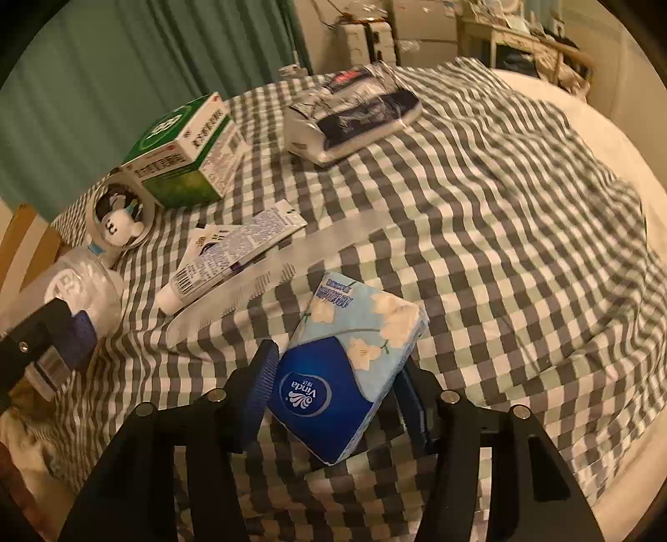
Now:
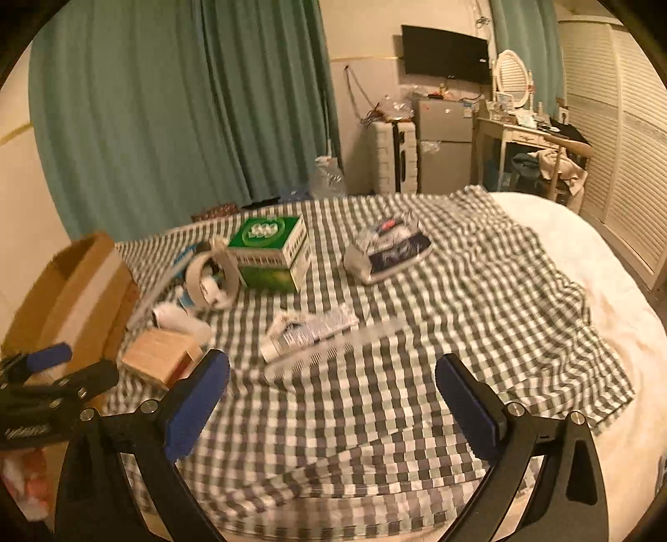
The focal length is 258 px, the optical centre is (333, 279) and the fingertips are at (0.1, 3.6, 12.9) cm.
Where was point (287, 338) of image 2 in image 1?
[189, 271]
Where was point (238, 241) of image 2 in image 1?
[135, 151]
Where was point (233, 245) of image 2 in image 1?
[130, 158]
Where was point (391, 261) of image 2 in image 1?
[356, 127]
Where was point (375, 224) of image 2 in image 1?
[326, 80]
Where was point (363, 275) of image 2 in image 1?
[312, 152]
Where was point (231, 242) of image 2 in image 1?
[131, 156]
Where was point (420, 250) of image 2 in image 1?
[401, 113]
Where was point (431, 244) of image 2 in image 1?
[418, 104]
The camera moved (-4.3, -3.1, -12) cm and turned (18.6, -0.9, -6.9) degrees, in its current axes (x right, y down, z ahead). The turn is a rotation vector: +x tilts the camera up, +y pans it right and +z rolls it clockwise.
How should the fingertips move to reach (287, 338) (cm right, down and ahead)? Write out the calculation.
Same point in image 1: (189, 271)
Lens distortion: too large to triangulate
Depth by eye ~ 26.6 cm
Right of the camera ~ -4.9 cm
Down from the camera ~ 6.2 cm
From the fingertips = (right, down, depth) - fingertips = (-4.9, 6.2, 26.6) - (0.1, 3.6, 12.9) = (-5.0, 2.6, 13.7) cm
Would the fingertips close on that exact spot? no
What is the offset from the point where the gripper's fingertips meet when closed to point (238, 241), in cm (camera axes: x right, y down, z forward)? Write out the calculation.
Same point in image 1: (135, 151)
Lens distortion: too large to triangulate
Depth by eye ~ 31.5 cm
Right of the camera ~ -12.3 cm
Down from the camera ~ -4.9 cm
From the fingertips = (right, down, depth) - fingertips = (-12.3, -4.9, 31.5) - (0.1, 3.6, 12.9) = (-12.4, -8.5, 18.6) cm
Would the fingertips close on that exact spot? no
